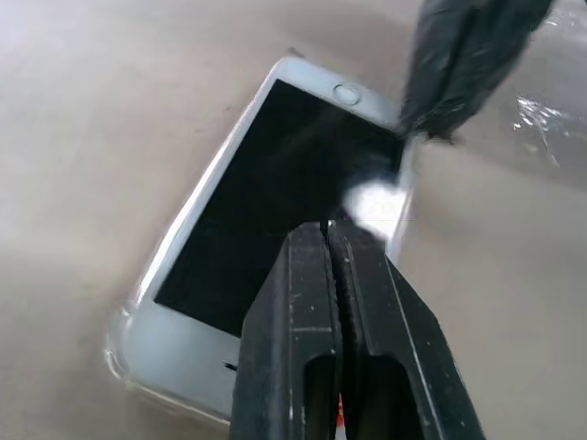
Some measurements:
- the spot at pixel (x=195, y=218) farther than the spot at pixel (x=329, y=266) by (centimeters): 3
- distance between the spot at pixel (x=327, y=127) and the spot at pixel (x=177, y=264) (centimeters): 6
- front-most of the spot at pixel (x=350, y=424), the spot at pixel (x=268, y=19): spot at pixel (x=350, y=424)
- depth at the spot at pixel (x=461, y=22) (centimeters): 11
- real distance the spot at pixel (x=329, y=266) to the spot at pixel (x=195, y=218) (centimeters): 5
